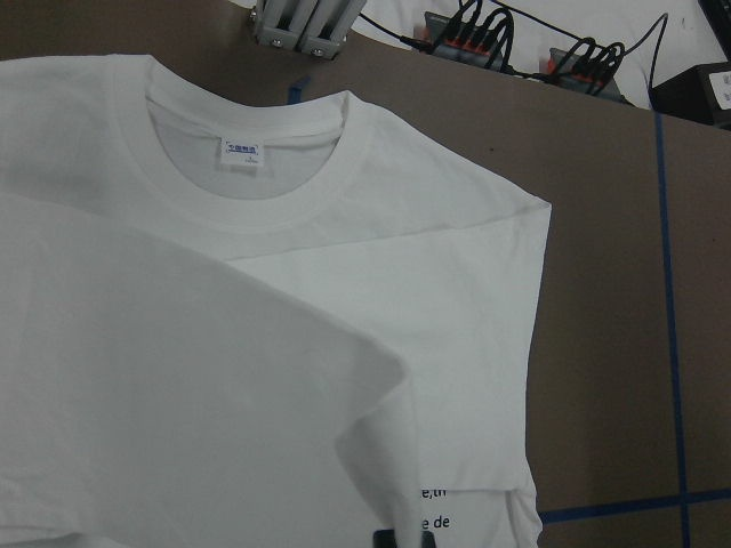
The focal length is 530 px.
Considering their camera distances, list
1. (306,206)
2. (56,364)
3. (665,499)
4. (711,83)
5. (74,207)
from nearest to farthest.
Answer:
(56,364) → (74,207) → (306,206) → (665,499) → (711,83)

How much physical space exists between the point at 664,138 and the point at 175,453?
0.559m

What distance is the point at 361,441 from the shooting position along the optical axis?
0.570 ft

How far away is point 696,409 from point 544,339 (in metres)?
0.196

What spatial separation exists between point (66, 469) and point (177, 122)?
0.770 ft

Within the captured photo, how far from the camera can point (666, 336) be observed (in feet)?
1.727

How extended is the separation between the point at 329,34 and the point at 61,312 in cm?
27.2

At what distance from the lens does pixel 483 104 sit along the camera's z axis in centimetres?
48.3

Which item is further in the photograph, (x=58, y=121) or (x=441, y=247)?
(x=441, y=247)

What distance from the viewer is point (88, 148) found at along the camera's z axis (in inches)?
13.85

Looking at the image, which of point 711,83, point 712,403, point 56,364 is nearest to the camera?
point 56,364

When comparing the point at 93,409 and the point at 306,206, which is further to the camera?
the point at 306,206

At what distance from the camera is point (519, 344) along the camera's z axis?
45.9cm

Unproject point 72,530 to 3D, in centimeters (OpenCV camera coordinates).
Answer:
(-16.5, 14.2, 29.7)

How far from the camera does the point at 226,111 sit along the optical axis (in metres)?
0.391

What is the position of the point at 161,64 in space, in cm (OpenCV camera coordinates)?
(-14.6, -15.2, 37.9)

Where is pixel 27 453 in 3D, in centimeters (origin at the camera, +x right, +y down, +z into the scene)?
(-18.9, 9.9, 29.5)

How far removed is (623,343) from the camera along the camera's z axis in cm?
50.4

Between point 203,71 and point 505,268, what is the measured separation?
11.44 inches

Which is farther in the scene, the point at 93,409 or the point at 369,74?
the point at 369,74

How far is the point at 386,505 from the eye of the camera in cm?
16.2

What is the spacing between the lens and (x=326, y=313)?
1.300 feet

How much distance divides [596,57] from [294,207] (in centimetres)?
44.6
